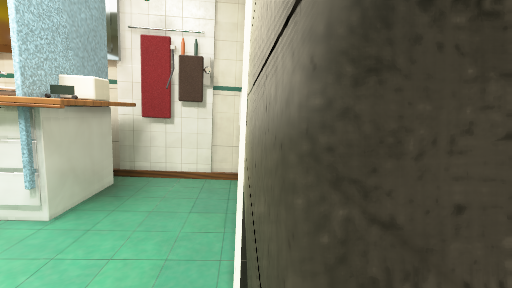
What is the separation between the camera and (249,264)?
42.70 inches

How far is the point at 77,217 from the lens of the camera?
172.2 cm

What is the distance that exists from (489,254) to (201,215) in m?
1.94

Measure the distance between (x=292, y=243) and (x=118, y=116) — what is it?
9.483 feet

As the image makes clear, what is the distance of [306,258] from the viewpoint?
0.23 metres

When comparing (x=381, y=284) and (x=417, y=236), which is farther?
(x=381, y=284)

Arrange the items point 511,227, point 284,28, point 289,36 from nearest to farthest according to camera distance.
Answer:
point 511,227 → point 289,36 → point 284,28

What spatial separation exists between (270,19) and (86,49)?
2.11 meters

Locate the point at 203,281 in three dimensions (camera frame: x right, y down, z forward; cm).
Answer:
(-25.9, 67.9, 115.7)

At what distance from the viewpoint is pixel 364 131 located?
133mm

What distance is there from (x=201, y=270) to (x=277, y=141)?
1.09 metres

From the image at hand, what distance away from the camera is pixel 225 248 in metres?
1.44

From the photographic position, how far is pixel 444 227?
0.08m

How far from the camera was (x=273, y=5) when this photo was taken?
591mm

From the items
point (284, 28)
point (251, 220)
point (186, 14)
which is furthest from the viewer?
point (186, 14)

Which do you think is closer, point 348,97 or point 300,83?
point 348,97

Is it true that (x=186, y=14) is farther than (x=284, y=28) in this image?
Yes

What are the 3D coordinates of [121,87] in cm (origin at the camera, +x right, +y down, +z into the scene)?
(-149.8, -62.9, 261.1)

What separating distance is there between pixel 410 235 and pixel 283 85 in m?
0.33

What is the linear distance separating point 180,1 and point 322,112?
9.504 ft

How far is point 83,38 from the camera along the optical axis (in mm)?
1992

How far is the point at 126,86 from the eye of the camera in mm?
2613

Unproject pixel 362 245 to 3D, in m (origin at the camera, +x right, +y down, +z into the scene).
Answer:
(0.059, 0.056, 0.130)
